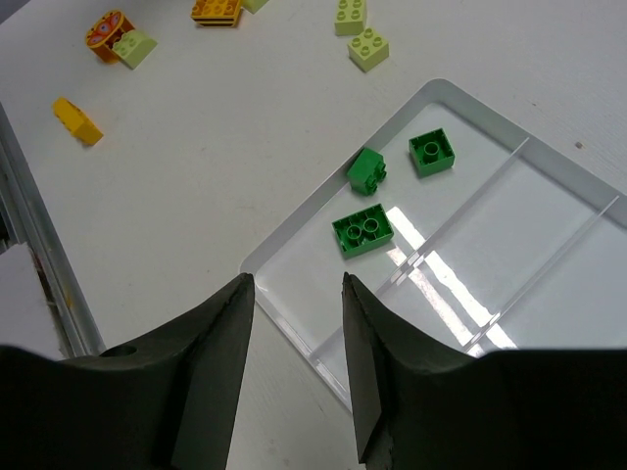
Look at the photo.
which object is farther from the fingertips, the dark green rectangular plastic brick at (364, 230) or the dark green lego at (432, 151)? just the name please.
Answer: dark green lego
Toward which side of the frame must the shallow white plastic tray at (504, 257) be moved to get to the dark green rectangular plastic brick at (364, 230)? Say left or right.
Answer: left
In this photo, which way must the dark green lego at (432, 151) travel vertically to reach the shallow white plastic tray at (504, 257): up or down?
Answer: down
